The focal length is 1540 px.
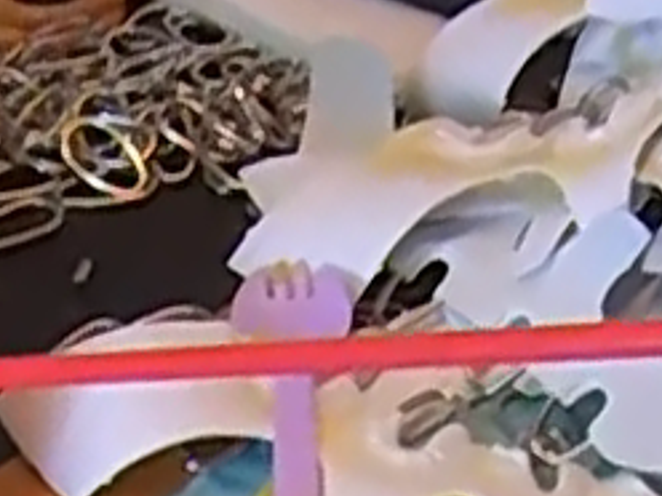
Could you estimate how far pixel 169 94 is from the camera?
1.744 ft

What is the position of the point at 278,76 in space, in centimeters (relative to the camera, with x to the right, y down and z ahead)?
(-1.9, -6.2, 55.0)

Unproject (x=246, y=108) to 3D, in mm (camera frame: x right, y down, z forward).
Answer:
(-28, -47, 511)

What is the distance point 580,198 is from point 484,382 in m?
0.058

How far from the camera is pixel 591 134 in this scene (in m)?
0.441

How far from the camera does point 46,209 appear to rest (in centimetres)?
49.6

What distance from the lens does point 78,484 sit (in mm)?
395

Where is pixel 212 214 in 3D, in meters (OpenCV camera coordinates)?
(-0.038, -0.011, 0.498)

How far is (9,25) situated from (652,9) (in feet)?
0.798

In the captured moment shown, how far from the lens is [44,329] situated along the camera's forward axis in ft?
1.487

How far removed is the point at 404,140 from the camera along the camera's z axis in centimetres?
47.5

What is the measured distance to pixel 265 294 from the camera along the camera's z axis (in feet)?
1.411

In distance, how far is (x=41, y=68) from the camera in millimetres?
550

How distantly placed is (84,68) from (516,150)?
186 mm

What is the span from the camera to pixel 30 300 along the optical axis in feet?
1.512

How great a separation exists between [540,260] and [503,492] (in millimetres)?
74
